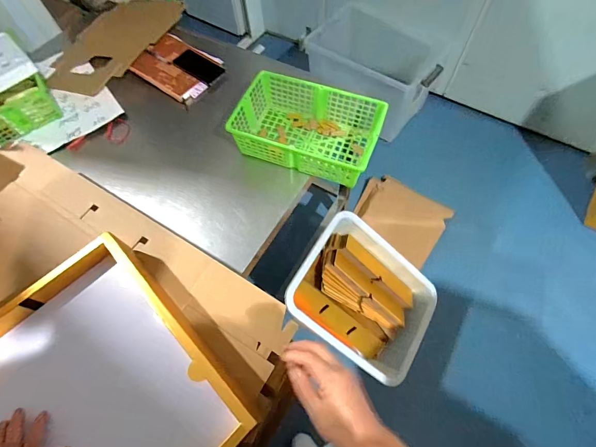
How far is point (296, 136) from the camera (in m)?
0.750
